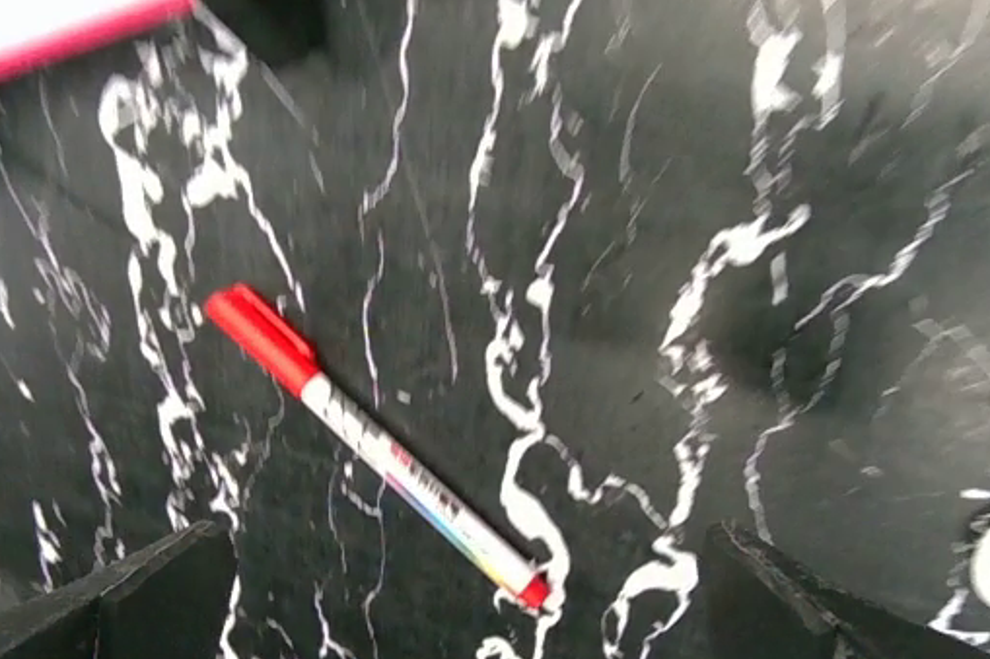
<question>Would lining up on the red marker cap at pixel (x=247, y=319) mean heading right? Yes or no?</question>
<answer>no</answer>
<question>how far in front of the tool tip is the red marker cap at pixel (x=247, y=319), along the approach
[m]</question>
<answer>0.120 m or so.</answer>
